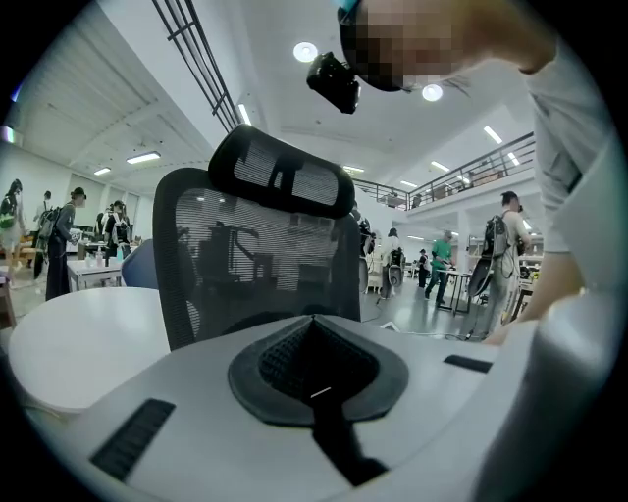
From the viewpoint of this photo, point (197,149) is 6.6ft away.
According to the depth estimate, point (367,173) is 23.9ft from the camera.
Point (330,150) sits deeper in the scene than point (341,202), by 18.8ft.
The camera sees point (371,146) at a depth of 17.3ft.
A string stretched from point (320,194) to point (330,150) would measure 23.9ft.
